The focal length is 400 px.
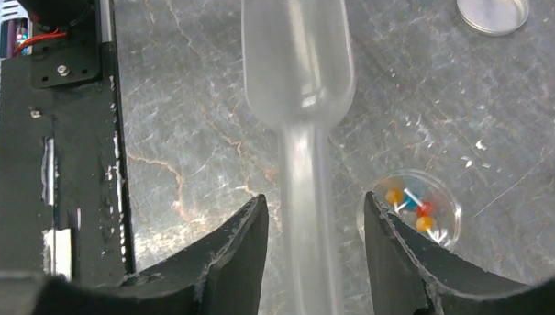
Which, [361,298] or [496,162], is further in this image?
[496,162]

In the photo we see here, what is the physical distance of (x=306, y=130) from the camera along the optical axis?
0.668 feet

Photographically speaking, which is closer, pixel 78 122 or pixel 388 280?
pixel 388 280

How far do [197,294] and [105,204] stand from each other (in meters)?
0.360

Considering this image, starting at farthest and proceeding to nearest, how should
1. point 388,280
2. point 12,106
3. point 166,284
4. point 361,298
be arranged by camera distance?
point 12,106 → point 361,298 → point 388,280 → point 166,284

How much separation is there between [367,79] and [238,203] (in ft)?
0.625

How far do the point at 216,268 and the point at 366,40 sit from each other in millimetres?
411

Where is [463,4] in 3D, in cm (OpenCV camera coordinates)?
(22.3, -18.3, 45.2)

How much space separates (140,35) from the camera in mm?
470

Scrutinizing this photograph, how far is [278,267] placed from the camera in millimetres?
356

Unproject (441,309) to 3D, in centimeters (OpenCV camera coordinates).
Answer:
(2.3, 2.1, 5.3)

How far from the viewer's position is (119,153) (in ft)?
1.354

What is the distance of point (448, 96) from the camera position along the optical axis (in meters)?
0.410

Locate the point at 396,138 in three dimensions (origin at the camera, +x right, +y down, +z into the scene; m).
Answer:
(0.123, -0.020, 0.396)

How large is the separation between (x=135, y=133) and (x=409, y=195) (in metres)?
0.281

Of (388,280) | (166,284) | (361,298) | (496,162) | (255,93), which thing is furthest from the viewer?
(496,162)

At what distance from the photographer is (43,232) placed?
382 mm

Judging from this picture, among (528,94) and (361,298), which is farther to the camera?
(528,94)

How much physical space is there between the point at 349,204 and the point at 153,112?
0.223 metres

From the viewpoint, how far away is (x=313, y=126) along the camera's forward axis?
20.4 cm

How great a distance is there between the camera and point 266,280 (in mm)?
353

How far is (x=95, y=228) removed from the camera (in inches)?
15.13

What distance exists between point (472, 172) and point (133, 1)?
0.431 meters
